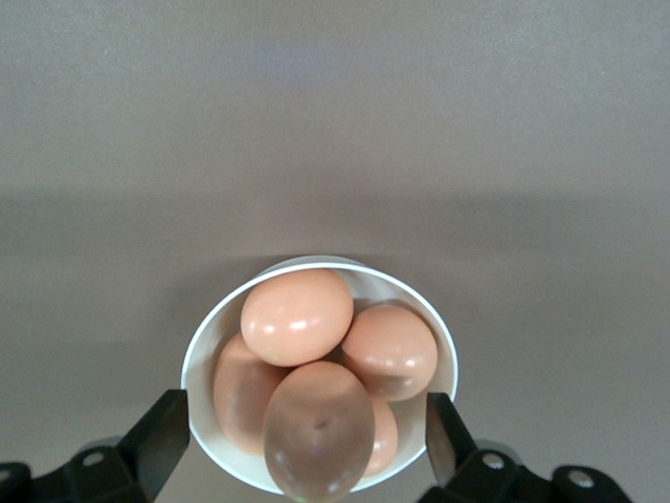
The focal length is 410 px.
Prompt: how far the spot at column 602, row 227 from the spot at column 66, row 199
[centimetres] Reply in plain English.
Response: Straight-line distance, the spot at column 602, row 227 to the spot at column 66, row 199: 26cm.

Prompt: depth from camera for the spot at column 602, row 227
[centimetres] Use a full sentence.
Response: The spot at column 602, row 227 is at a depth of 21cm.

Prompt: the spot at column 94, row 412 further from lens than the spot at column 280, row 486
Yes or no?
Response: Yes.

